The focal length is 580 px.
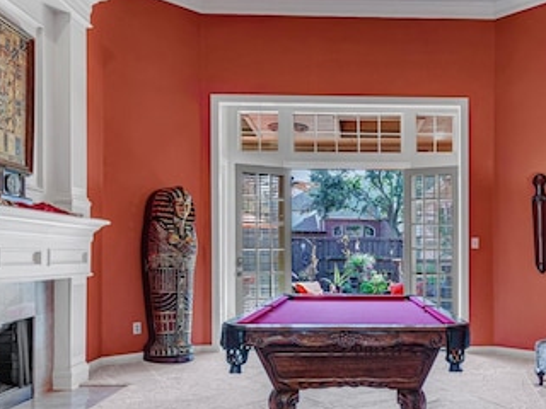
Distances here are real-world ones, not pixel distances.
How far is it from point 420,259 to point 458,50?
7.67 feet

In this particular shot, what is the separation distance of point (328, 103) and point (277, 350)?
412cm

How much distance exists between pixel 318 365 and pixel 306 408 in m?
1.21

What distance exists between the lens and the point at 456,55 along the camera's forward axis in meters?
6.29

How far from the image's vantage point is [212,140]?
654 centimetres

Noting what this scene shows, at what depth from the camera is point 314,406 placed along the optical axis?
3948 millimetres

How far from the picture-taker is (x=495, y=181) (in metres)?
6.07

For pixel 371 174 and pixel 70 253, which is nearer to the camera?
pixel 70 253

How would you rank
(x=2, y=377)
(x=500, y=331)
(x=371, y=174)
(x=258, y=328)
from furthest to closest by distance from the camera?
(x=371, y=174) > (x=500, y=331) > (x=2, y=377) > (x=258, y=328)

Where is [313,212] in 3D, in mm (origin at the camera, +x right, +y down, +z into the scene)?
(1136, 228, 15888)

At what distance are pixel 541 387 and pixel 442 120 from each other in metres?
3.32

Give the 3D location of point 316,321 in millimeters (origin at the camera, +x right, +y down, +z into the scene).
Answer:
(238, 632, 3079)

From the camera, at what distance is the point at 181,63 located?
21.3ft

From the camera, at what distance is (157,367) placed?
18.1 ft

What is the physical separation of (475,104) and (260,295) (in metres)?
3.19

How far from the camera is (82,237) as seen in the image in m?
5.11

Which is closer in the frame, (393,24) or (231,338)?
(231,338)

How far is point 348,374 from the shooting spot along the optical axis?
2.84 meters

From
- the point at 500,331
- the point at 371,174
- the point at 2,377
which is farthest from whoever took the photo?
the point at 371,174

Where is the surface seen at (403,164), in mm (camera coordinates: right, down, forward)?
(1497, -455, 6530)

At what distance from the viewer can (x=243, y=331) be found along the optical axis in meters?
2.77

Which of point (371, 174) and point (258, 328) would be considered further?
point (371, 174)

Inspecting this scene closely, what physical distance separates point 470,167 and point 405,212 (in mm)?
878
